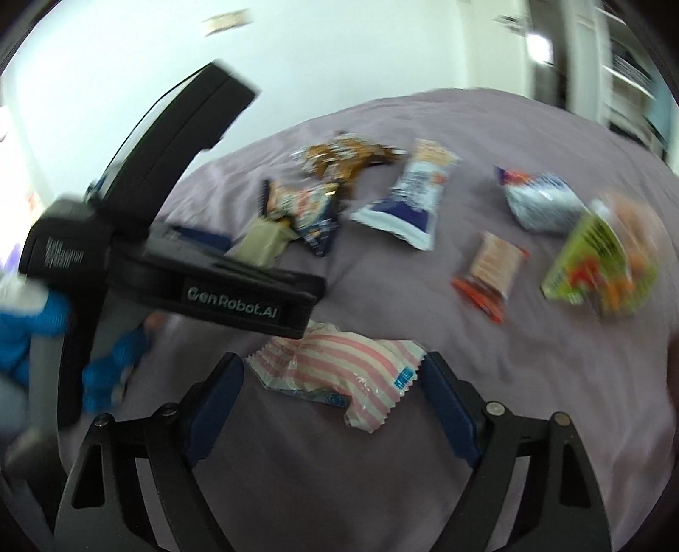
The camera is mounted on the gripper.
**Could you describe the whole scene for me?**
Several wrapped snacks are scattered over a wrinkled grey-purple cloth in a room with pale walls. A black gripper's jaws reach in from the bottom of the view, around a striped packet. On the left, a blue-gloved hand is beside another black device labelled GenRobot.AI.

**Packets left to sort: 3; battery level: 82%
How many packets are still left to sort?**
There are 3 packets left to sort.

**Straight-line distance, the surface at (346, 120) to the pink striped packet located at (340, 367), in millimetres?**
413 millimeters

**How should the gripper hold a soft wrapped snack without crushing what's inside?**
Gently, with light, even pressure.

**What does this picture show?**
It shows a gripper's jaws around a striped packet on a grey-purple cloth, with other wrapped snacks and a second black device nearby.

